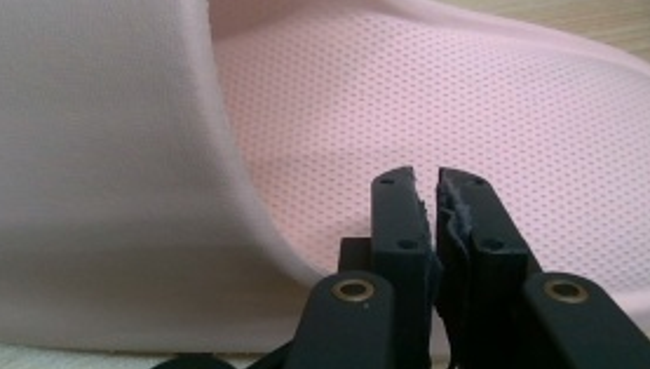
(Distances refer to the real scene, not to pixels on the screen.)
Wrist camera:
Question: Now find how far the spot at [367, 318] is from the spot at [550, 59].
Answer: Estimated: 10.3 cm.

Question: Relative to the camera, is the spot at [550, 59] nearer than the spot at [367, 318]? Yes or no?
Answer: no

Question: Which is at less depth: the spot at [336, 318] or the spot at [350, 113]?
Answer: The spot at [336, 318] is the nearer one.

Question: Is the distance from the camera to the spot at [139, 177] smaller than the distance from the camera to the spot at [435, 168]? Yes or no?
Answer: yes

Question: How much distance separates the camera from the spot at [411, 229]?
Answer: That's 8.3 cm.

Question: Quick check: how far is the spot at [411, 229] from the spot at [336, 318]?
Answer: Somewhere around 2.4 cm.

